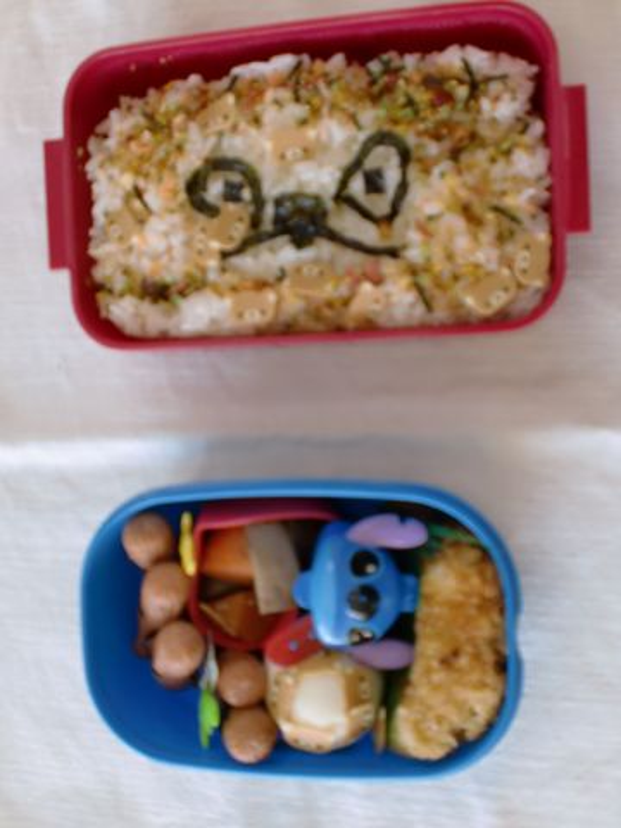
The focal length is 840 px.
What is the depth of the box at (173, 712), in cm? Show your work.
Edge pixels: (80, 621), (519, 621)
Physical span ≈ 16.6 cm
Span in pixels = 519 − 80 = 439 px
Distance from the camera = focal length × physical span ÷ span in pixels = 840 × 16.6 ÷ 439 = 31.8 cm
